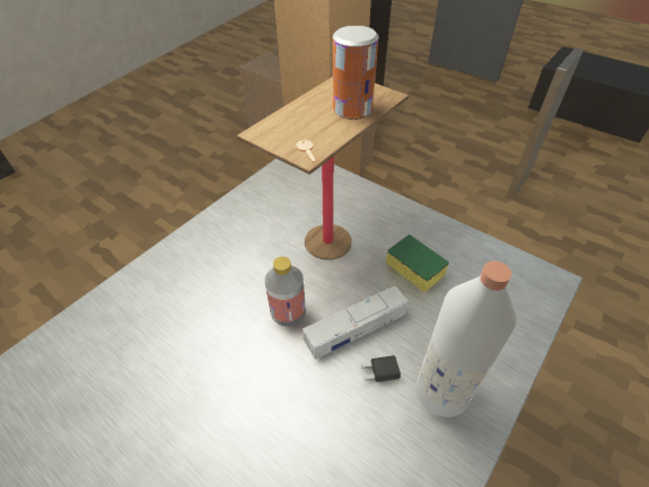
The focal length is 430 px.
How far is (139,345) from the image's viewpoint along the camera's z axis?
0.764 metres

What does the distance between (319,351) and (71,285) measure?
157.9cm

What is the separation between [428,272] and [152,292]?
21.29 inches

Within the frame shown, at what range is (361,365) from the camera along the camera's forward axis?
0.722 meters

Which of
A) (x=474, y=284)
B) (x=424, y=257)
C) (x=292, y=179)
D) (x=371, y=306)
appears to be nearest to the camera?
(x=474, y=284)

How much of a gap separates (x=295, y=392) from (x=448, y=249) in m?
0.445

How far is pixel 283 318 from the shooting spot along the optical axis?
2.526ft

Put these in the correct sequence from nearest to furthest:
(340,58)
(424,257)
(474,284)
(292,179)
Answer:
1. (474,284)
2. (340,58)
3. (424,257)
4. (292,179)

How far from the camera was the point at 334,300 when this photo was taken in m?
0.827

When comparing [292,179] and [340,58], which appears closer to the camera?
[340,58]

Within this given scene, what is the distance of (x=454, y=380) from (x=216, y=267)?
52.2cm

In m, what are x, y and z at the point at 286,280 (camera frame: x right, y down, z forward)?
(-0.064, 0.062, 0.713)

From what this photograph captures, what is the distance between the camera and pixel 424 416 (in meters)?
0.673

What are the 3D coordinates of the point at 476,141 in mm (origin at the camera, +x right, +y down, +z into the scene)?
(919, -614, 2582)

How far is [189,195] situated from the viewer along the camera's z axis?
2.268m

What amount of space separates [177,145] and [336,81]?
7.060ft

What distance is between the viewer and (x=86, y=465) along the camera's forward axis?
0.629 m

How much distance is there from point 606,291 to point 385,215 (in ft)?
4.504

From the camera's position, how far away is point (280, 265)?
2.312ft

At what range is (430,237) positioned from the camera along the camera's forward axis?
940 mm

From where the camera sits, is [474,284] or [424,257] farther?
[424,257]

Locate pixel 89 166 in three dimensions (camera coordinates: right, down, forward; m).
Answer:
(-1.342, -0.442, 2.451)
